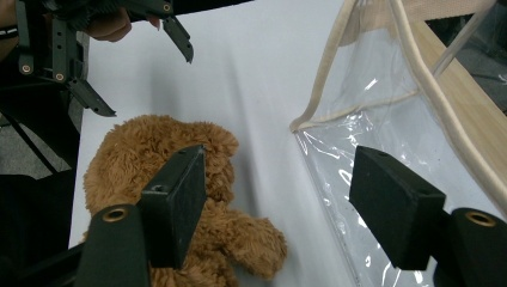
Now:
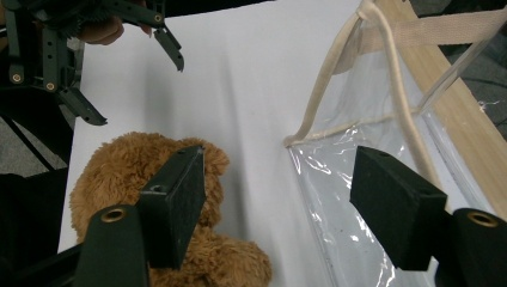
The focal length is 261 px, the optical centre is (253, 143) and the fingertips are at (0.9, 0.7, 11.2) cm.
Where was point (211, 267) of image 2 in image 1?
[228, 237]
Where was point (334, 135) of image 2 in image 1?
[339, 118]
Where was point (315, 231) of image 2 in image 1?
[326, 212]
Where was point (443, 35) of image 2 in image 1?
[442, 8]
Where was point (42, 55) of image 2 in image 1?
[51, 47]
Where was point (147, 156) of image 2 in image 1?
[160, 133]
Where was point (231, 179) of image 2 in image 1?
[241, 161]
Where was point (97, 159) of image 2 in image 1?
[110, 138]
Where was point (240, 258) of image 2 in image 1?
[256, 231]
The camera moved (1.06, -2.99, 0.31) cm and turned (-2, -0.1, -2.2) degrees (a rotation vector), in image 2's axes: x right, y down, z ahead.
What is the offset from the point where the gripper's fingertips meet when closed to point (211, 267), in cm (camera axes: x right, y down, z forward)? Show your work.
In image 1: (228, 237)
Lens distortion: small
With the camera's turn undone = (228, 237) rotated by (2, 0.1, 2.2) degrees = (225, 226)
Parallax in y = 226 - 267 = -41 px
Pixels from centre = 226 - 143 = 83 px
Depth = (focal length * move down - pixels from centre * move ahead) / parallax = (261 * (-2.99) - 83 * 0.31) / (-41) = (-780.39 - 25.73) / (-41) = -806.12 / (-41) = 19.7 cm
Right of the camera = (x - centre x) * depth / focal length = (211 - 253) * 19.7 / 261 = -3.2 cm
Down from the camera = (y - centre y) * depth / focal length = (267 - 143) * 19.7 / 261 = 9.4 cm
Offset = (right, down, depth) - fingertips = (-3.2, 9.4, 19.7) - (0.9, 0.7, 11.2) = (-4.1, 8.7, 8.5) cm
Would the fingertips close on that exact spot? no
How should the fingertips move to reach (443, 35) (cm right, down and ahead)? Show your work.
In image 1: (442, 8)
Lens distortion: small
With the camera's turn undone = (442, 8) rotated by (2, 0.1, 2.2) degrees = (452, 4)
Parallax in y = 4 - 35 = -31 px
Pixels from centre = 4 - 143 = -139 px
Depth = (focal length * move down - pixels from centre * move ahead) / parallax = (261 * (-2.99) - (-139) * 0.31) / (-31) = (-780.39 - (-43.09)) / (-31) = -737.3 / (-31) = 23.8 cm
Right of the camera: about 17.5 cm
Down from the camera: about -10.0 cm
Offset = (right, down, depth) - fingertips = (17.5, -10.0, 23.8) - (0.9, 0.7, 11.2) = (16.6, -10.7, 12.6) cm
Would the fingertips close on that exact spot? no
